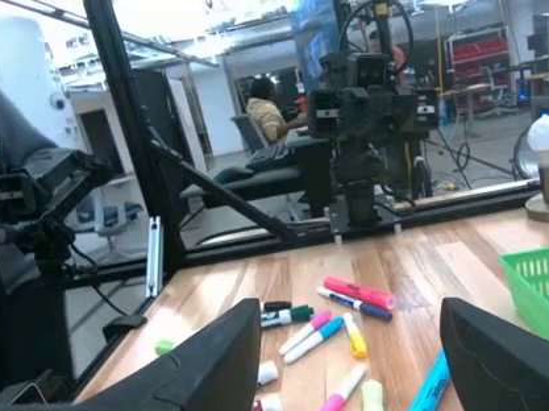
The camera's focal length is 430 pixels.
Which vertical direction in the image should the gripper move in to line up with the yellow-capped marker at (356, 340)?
Down

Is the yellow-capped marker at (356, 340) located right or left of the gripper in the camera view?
Right

